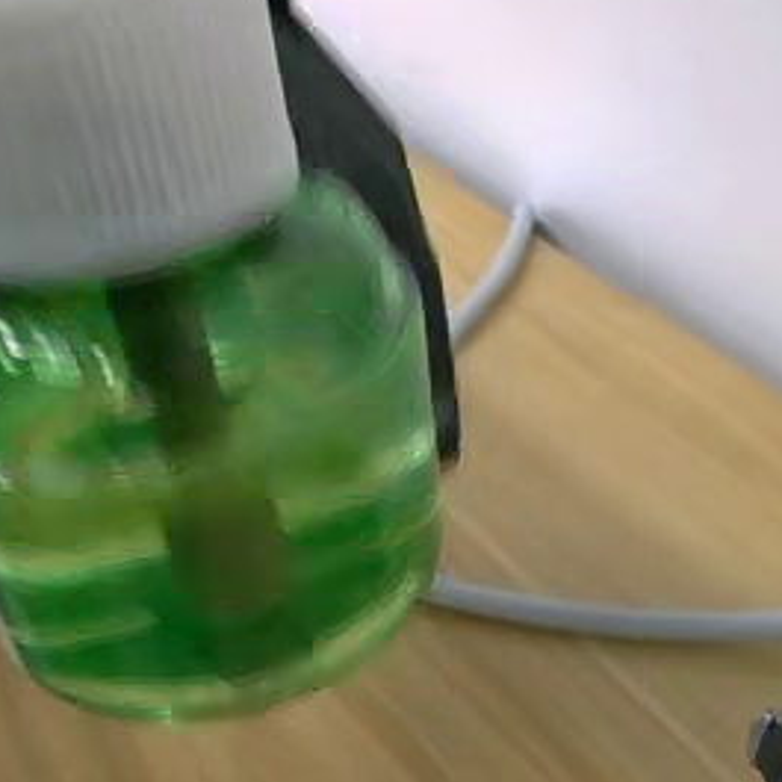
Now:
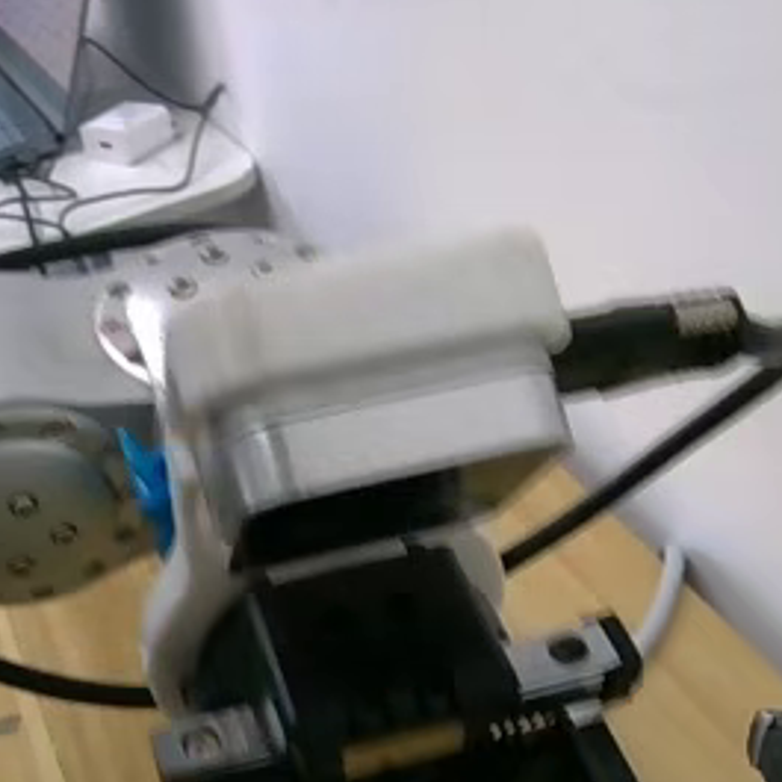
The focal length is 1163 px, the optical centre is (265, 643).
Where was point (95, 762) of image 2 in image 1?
out of view
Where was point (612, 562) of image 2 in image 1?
[457, 225]
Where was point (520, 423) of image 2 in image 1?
out of view
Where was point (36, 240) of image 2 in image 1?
out of view
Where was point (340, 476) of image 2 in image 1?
out of view
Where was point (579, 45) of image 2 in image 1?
out of view
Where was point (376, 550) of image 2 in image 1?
out of view
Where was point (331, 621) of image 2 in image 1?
out of view
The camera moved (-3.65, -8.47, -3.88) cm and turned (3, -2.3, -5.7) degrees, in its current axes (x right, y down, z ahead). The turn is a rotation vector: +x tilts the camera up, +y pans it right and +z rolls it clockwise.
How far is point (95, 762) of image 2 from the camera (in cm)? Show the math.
Match in image 1: out of view, so can't triangulate
Depth by eye: about 38.7 cm
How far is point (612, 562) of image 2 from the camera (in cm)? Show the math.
Match in image 1: (457, 225)
Lens distortion: small
Without the rotation = (457, 225) rotated by (-3, 2.3, 5.7) degrees = (539, 312)
Disparity in y = 312 - 562 = -250 px
Pixels from centre = 312 - 643 = -331 px
Depth = (focal length * move down - pixels from centre * move ahead) / disparity = (1163 * (-8.47) - (-331) * (-3.88)) / (-250) = (-9850.61 - 1284.28) / (-250) = -11134.89 / (-250) = 44.5 cm
